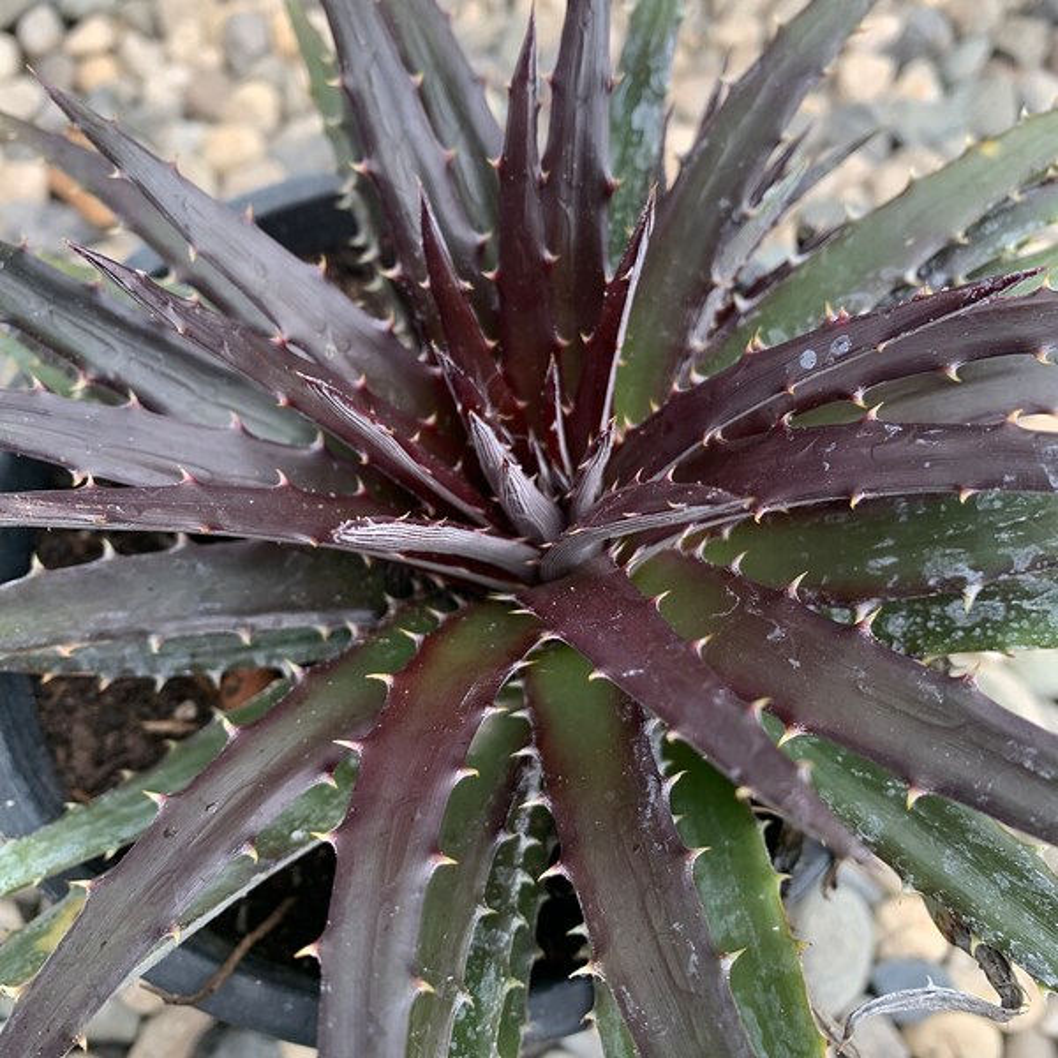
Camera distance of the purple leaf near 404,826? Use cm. 44.2 centimeters, roughly.
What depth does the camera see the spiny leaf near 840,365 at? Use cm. Somewhere near 48.1 centimeters.
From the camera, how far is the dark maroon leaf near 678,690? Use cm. Approximately 40.8 centimeters.
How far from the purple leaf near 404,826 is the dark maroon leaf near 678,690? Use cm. I get 8.4 centimeters.
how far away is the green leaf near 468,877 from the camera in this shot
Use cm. 49.4 centimeters.
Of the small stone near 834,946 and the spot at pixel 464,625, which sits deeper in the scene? It's the small stone near 834,946.
